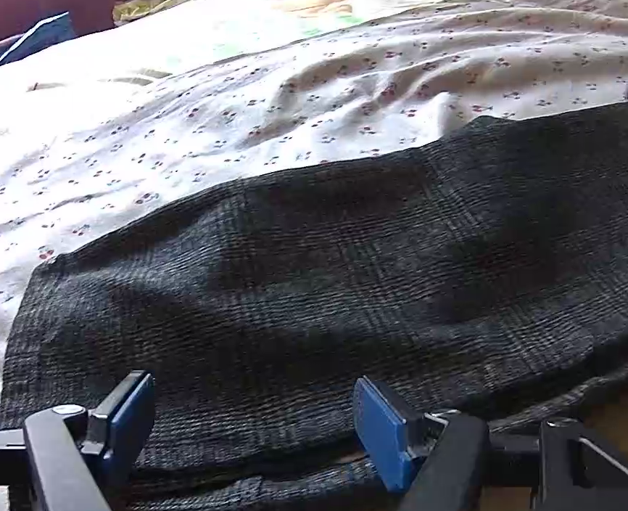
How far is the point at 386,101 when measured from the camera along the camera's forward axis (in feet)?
1.453

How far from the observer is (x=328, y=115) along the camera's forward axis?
0.438 m

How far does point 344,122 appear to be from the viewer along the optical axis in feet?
1.389

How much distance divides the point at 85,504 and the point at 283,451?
9.8cm

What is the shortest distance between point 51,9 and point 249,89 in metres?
1.732

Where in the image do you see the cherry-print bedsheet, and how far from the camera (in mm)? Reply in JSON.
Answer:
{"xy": [249, 103], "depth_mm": 480}

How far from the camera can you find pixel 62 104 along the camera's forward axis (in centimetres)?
61.0

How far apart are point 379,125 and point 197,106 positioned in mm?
192

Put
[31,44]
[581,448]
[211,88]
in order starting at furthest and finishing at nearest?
1. [31,44]
2. [211,88]
3. [581,448]

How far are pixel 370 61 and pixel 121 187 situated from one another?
27.6 centimetres

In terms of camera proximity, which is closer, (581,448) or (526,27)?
(581,448)

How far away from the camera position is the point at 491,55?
1.516ft

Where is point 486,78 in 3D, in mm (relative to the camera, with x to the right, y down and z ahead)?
(155, -154, 441)

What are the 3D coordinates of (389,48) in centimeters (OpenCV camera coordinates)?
(8.2, -21.2, 52.7)

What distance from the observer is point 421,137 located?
0.378 m

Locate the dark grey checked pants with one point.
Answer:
[394, 263]

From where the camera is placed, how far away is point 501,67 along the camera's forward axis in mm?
446

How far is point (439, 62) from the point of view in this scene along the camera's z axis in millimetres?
467

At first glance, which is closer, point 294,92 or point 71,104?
point 294,92
